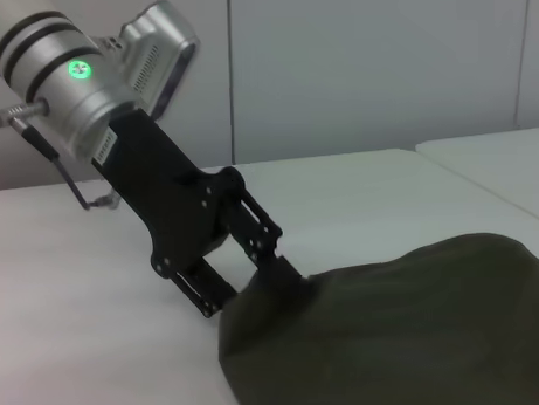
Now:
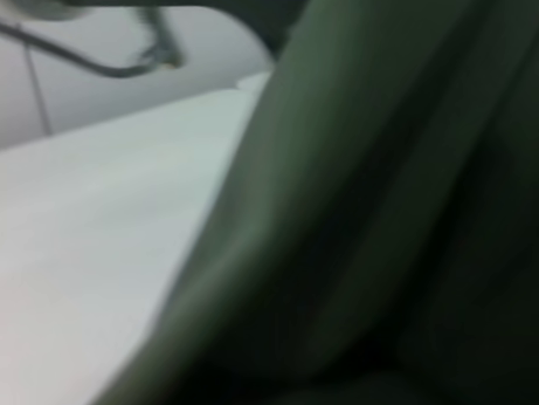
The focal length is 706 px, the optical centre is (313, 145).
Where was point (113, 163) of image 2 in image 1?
[300, 211]
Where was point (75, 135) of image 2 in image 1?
[267, 173]
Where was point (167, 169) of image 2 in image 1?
[349, 230]
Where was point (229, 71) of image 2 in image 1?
[416, 135]
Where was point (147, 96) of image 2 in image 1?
[335, 145]
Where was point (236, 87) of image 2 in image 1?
[423, 154]
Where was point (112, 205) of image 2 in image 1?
[296, 256]
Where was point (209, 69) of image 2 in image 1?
[398, 130]
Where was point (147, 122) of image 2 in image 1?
[334, 174]
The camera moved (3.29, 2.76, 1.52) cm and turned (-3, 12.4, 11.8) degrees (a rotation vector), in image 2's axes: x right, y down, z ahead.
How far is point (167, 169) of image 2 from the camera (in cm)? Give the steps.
In image 1: (349, 230)
Lens distortion: small
With the camera's turn undone = (349, 230) rotated by (3, -12.4, -11.8) degrees = (209, 200)
Shift in x = 209 - 167 = 42 px
Pixels from centre = 209 - 313 = -104 px
Depth = (focal length * move right - pixels from centre * move ahead) / shift = (706 * 3.29 - (-104) * 1.52) / 42 = (2322.74 - (-158.08)) / 42 = 2480.82 / 42 = 59.1 cm
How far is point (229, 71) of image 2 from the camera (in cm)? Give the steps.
In image 1: (416, 135)
Lens distortion: small
With the camera's turn undone = (416, 135) rotated by (3, -12.4, -11.8) degrees = (255, 93)
Shift in x = 255 - 229 = 26 px
Pixels from centre = 255 - 313 = -58 px
Depth = (focal length * move right - pixels from centre * move ahead) / shift = (706 * 3.29 - (-58) * 1.52) / 26 = (2322.74 - (-88.16)) / 26 = 2410.9 / 26 = 92.7 cm
